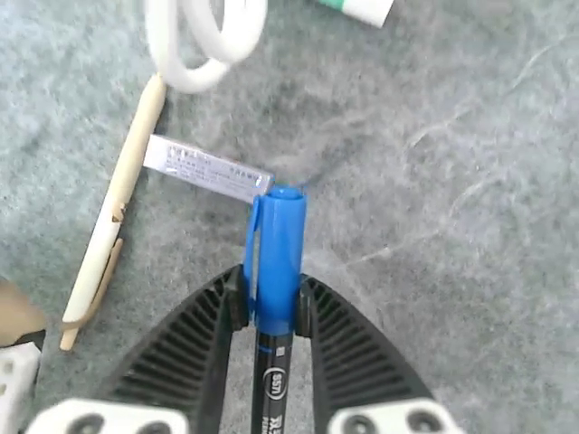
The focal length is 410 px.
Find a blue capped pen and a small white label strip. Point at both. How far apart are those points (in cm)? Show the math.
Blue capped pen: pixel (276, 254), depth ≈ 11.8 cm
Small white label strip: pixel (206, 168), depth ≈ 20.0 cm
Offset in the image plane ≈ 5.2 cm
Depth offset = 20.0 − 11.8 = 8.2 cm
Distance = √(offset in the image plane² + depth offset²) = √(5.2² + 8.2²) = 9.7 cm
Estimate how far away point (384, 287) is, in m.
0.212
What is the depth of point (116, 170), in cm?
20.5
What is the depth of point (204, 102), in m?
0.214
